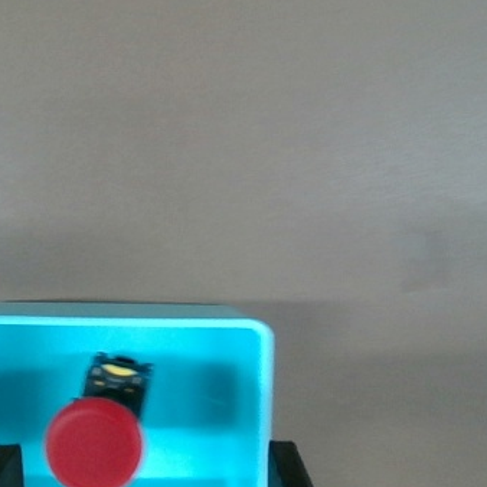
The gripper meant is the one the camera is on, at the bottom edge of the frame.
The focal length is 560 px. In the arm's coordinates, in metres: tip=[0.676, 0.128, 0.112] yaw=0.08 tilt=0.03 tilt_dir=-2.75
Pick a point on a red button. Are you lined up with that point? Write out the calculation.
Red button: at (95, 435)
Spot straight below the gripper: (168, 355)
Error right in the picture ≈ -0.023 m
Error up in the picture ≈ -0.008 m
Picture right, in the arm's axes = (cos(yaw), sin(yaw)) = (cos(0.08), sin(0.08)) = (0.997, 0.080)
Picture up, in the arm's axes = (-sin(yaw), cos(yaw)) = (-0.080, 0.997)
Move = error right * picture right + error up * picture up = -0.023 * (0.997, 0.080) + (-0.008) * (-0.080, 0.997) = (-0.022, -0.010) m
Goal = tip + move = (0.676, 0.128) + (-0.022, -0.010) = (0.654, 0.118) m
Length of the move = sqrt((-0.022)^2 + (-0.010)^2) = 0.024 m
Lined up (within 0.02 m)? 0.024 >= 0.02, so no
